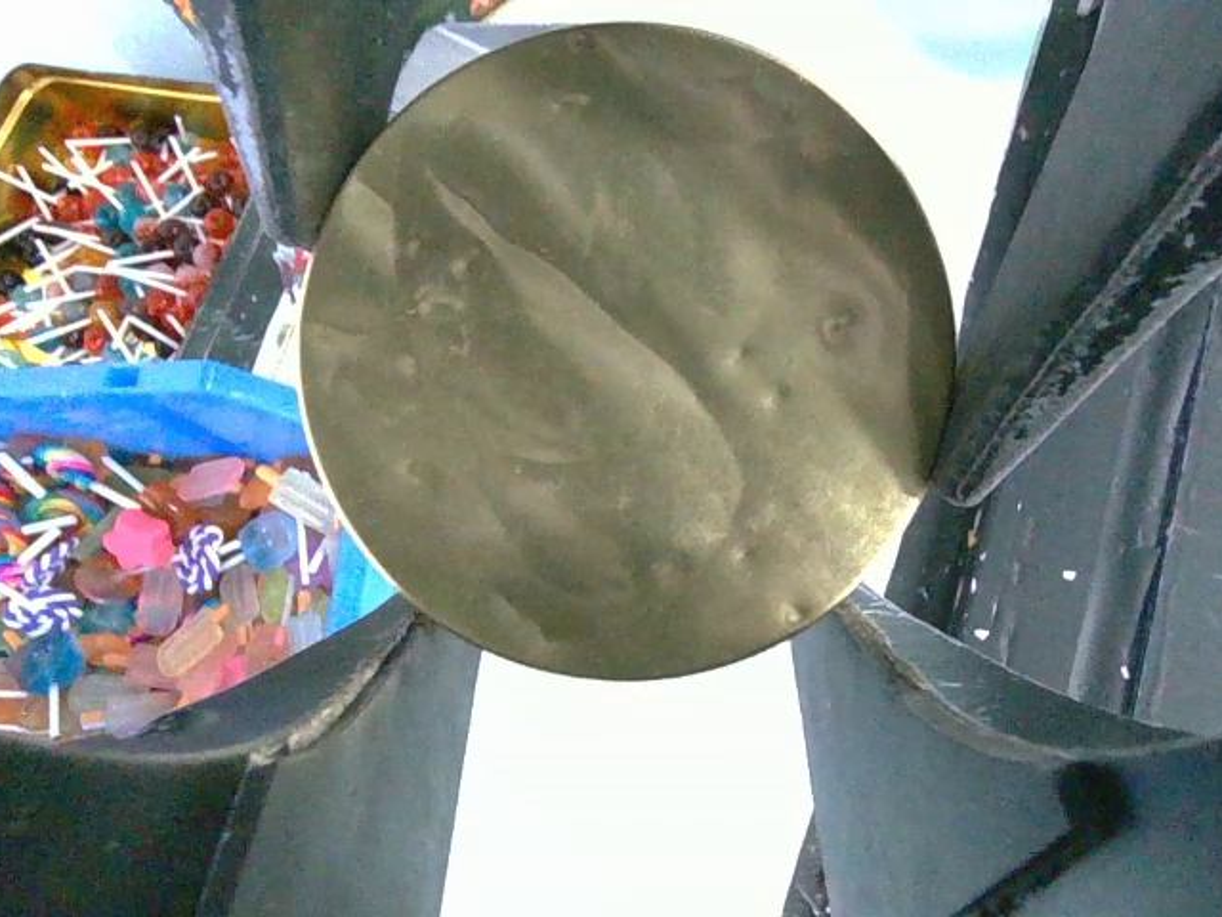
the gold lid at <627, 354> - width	7.8 cm
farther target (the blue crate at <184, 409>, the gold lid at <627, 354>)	The blue crate
